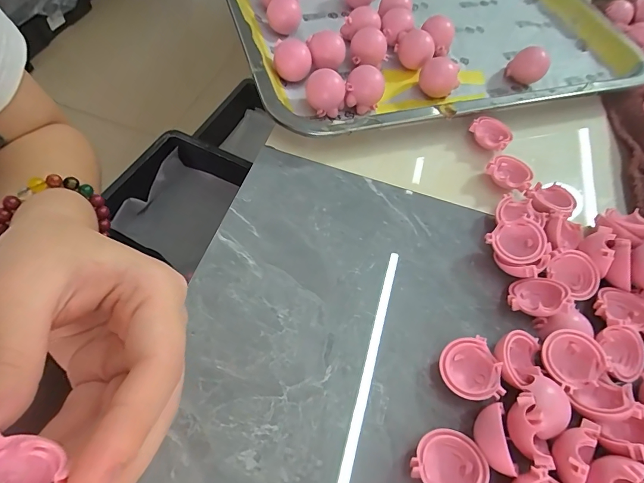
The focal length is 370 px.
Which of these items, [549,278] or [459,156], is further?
[459,156]

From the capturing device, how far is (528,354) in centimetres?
20.2

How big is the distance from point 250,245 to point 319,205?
0.052m

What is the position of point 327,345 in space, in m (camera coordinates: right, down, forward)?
(0.003, 0.055, 0.198)

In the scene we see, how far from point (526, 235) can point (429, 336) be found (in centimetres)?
8.9

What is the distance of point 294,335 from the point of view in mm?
199

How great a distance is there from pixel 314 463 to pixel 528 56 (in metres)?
0.351

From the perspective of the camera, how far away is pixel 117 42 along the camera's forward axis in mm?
1825

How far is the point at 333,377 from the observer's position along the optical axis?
191 mm

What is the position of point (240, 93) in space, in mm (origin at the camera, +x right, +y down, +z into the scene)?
(-279, -505, 1272)

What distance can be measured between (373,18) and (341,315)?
0.821 feet

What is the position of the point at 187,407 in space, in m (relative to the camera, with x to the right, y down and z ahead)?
(-0.064, 0.078, 0.176)

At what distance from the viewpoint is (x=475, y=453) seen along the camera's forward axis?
167 millimetres

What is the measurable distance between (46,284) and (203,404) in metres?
0.087

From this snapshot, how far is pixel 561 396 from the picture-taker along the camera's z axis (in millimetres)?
182

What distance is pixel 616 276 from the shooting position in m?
0.229

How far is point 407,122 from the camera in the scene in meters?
0.269

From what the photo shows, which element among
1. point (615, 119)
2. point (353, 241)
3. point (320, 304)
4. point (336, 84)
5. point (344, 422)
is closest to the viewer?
point (344, 422)

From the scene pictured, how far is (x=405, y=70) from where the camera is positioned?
0.318 meters

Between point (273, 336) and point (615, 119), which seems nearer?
point (273, 336)

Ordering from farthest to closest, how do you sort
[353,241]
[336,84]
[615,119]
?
[615,119]
[336,84]
[353,241]

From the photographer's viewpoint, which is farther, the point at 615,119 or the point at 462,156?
the point at 615,119
